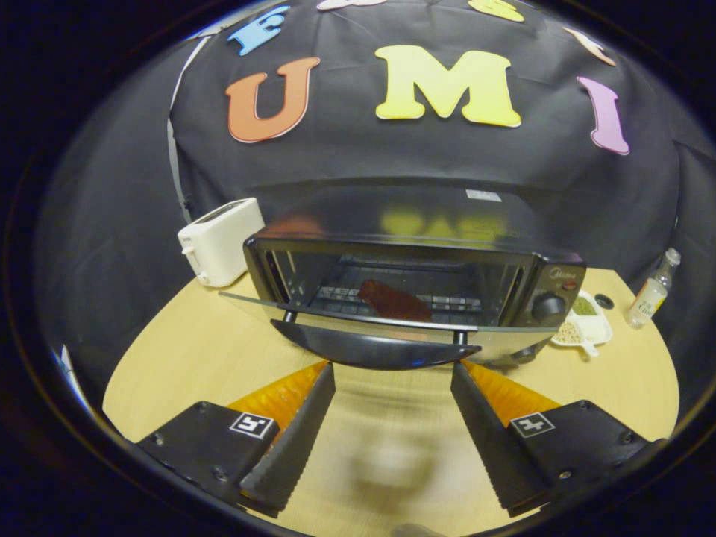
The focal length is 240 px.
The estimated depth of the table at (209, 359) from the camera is 32.0 cm.
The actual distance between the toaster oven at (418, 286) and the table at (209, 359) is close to 38.5 cm.
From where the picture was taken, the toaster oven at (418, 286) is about 37.0 cm away.
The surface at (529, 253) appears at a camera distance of 15.6 cm.
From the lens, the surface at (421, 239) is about 19.2 cm away.
